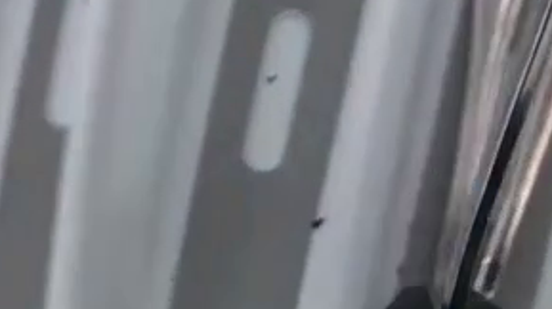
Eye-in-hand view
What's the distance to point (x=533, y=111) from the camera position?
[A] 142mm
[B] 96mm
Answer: [A]
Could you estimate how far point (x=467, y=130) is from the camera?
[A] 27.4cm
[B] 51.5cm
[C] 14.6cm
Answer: [C]
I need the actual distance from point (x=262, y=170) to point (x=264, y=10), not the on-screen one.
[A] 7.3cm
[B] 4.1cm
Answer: [B]
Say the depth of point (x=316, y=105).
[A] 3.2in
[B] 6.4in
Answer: [B]
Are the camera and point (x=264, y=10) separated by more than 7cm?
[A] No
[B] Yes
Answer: [B]
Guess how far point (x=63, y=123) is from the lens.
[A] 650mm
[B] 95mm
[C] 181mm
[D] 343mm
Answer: [C]
